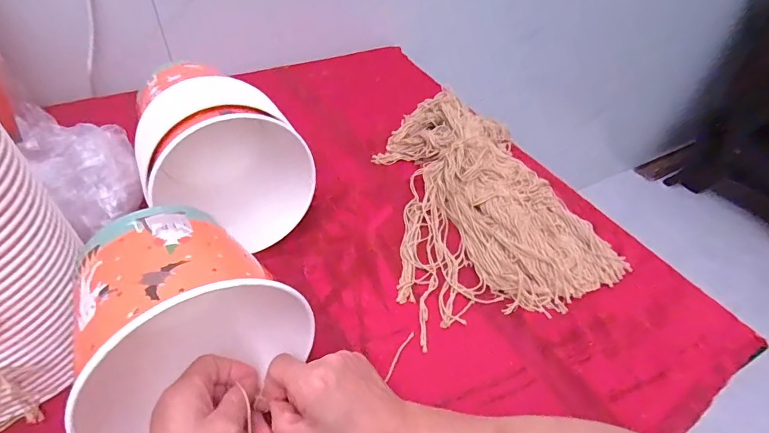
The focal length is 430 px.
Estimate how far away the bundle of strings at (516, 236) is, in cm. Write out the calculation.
Edges: (396, 129), (566, 312)
Real size ~ 32.4 cm
Size in pixels = sqrt((566 - 396)**2 + (312 - 129)**2) = 250 px
Depth = focal length * real size / size in pixels = 430 * 32.4 / 250 = 55.7 cm
